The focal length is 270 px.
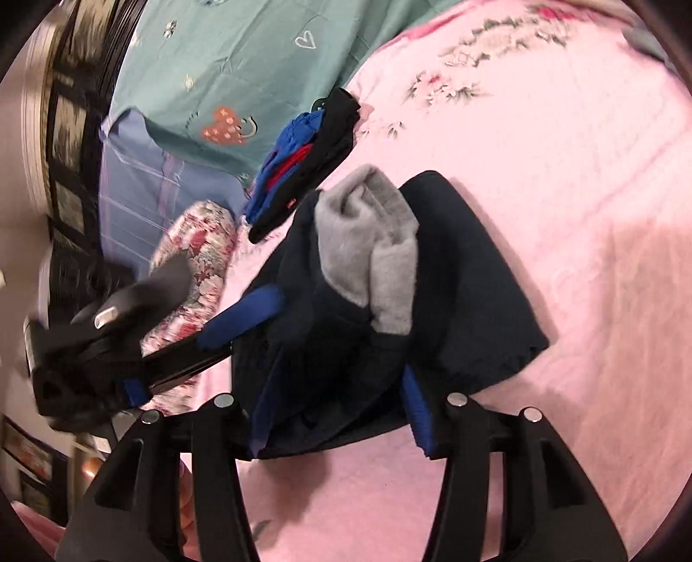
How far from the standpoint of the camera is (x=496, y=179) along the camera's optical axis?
0.152 meters

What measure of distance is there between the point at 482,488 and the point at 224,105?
2.582 feet

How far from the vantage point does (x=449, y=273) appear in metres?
0.132

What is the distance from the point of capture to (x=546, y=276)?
0.332 feet

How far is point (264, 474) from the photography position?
0.598 feet

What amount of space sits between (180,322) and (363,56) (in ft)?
2.480

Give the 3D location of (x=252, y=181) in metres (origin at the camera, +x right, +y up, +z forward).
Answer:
(-0.283, 0.319, 0.764)

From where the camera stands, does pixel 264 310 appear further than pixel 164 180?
No

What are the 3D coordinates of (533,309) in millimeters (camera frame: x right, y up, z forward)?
(89, -13, 101)

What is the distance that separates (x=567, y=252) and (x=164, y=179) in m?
1.006

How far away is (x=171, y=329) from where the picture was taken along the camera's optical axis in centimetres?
55.8

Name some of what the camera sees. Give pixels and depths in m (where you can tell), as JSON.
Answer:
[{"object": "pants", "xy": [467, 294], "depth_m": 0.121}, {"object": "bed", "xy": [393, 144], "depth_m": 0.286}, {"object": "floral pillow", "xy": [195, 260]}]

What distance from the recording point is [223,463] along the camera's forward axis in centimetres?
5.0

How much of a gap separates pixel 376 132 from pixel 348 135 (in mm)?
59

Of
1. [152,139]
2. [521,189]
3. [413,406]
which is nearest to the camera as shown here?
[413,406]

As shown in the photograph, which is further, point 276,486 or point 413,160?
point 413,160

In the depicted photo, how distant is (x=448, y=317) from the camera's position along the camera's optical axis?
0.124m

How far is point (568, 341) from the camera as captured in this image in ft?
0.261
